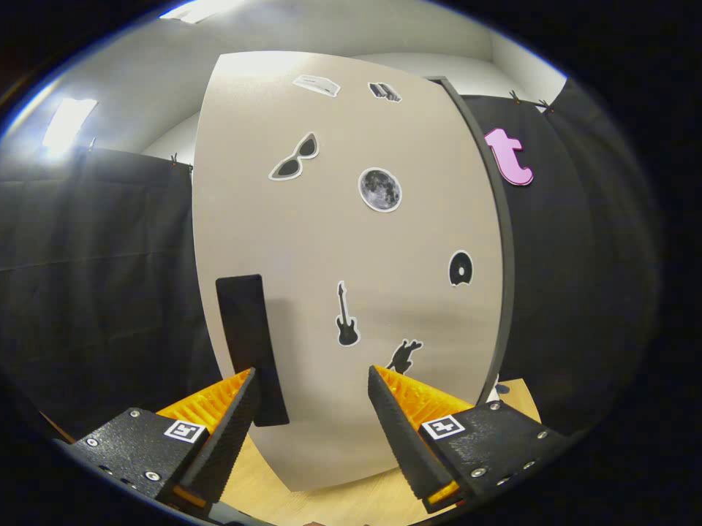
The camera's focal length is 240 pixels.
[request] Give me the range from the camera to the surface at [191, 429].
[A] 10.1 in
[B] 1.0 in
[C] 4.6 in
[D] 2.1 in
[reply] [D]
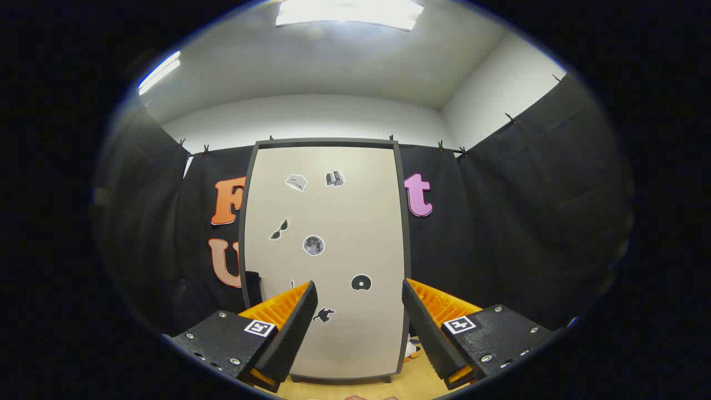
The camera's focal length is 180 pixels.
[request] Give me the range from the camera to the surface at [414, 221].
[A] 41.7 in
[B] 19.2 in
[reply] [A]
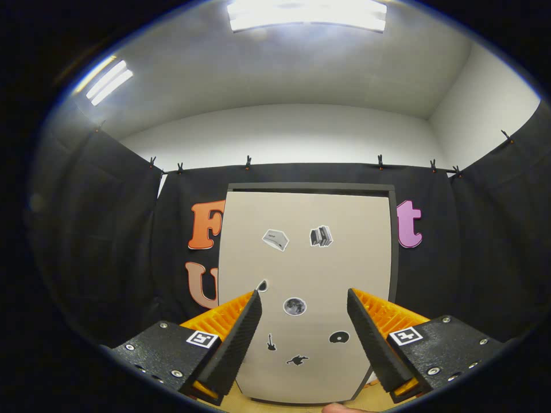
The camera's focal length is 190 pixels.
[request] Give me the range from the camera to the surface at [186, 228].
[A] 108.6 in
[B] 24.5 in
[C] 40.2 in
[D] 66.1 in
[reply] [C]
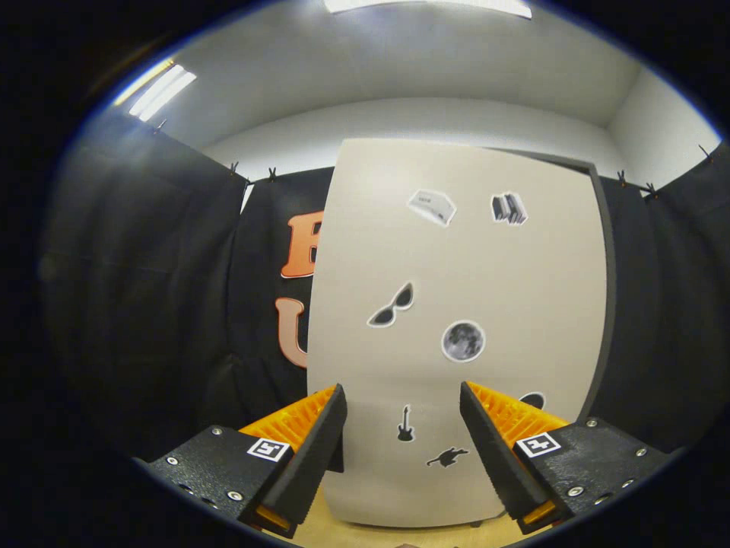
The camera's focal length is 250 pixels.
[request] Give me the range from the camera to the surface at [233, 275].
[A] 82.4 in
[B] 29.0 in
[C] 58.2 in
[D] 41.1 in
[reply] [D]
